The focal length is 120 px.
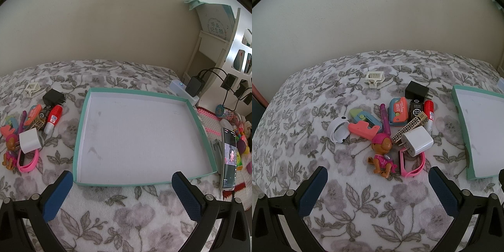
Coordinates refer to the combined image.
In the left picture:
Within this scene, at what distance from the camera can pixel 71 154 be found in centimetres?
20.7

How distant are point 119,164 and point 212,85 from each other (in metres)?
0.384

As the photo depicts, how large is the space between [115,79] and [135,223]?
38.2cm

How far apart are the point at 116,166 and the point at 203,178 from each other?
0.200 metres

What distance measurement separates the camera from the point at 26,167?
6.30 inches

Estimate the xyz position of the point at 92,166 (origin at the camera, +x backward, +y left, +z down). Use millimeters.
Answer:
(-199, 60, 71)

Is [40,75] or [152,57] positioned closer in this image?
[40,75]

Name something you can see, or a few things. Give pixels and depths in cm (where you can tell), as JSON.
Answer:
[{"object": "shallow teal tray", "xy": [80, 135], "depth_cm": 20.9}, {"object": "phone", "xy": [229, 159]}, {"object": "white shelf", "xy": [245, 58]}]

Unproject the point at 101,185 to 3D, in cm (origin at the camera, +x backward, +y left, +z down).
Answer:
(-15.5, 3.6, 8.5)

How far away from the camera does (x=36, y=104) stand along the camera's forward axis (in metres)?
0.275

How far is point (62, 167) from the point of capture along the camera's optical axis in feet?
0.619

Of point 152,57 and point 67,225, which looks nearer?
point 67,225

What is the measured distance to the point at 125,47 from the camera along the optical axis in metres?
0.474

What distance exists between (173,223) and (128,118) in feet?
0.800

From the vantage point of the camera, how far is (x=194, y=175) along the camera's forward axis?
211 millimetres

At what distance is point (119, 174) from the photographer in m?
0.197

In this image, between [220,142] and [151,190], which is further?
[220,142]

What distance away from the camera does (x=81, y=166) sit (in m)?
0.195
